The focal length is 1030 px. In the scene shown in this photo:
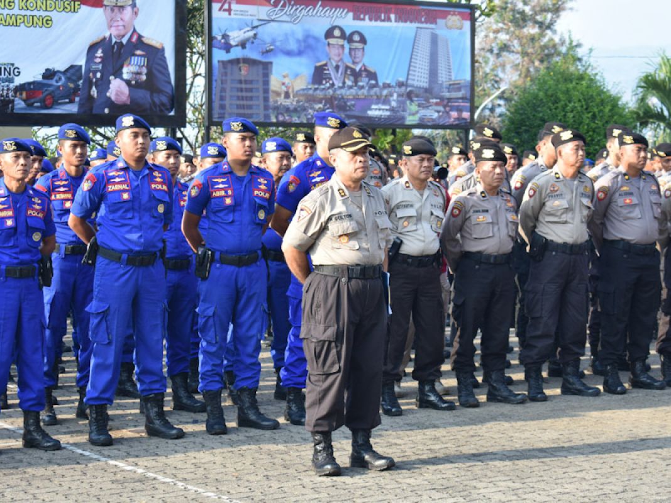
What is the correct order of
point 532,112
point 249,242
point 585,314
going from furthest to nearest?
point 532,112 > point 585,314 > point 249,242

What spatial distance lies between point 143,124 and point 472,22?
43.8ft

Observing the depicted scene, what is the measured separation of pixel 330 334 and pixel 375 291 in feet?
1.39

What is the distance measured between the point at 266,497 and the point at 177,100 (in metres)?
11.3

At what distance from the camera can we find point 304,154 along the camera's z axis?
9560 mm

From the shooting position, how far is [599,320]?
10.7 metres

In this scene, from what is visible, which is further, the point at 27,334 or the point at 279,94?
the point at 279,94

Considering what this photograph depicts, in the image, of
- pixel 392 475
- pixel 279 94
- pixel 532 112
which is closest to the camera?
pixel 392 475

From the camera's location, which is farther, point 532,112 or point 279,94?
point 532,112

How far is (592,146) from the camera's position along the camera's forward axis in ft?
75.1

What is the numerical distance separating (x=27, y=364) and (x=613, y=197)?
210 inches

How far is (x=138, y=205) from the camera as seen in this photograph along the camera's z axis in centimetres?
731

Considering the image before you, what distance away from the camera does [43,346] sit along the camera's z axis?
7353 mm

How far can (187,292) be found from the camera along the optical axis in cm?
877

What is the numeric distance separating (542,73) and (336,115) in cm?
1958

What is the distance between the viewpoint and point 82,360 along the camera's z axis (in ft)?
26.6

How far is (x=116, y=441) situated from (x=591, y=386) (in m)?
4.58

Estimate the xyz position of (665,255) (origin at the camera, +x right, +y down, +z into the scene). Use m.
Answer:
(3.27, 0.04, 10.26)

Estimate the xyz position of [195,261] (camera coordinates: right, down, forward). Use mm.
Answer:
(-1097, 77, 8092)

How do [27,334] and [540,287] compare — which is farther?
[540,287]

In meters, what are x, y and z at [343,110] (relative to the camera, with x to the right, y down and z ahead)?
(0.15, -2.55, 18.61)

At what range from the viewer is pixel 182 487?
611cm

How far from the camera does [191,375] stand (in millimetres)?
9559
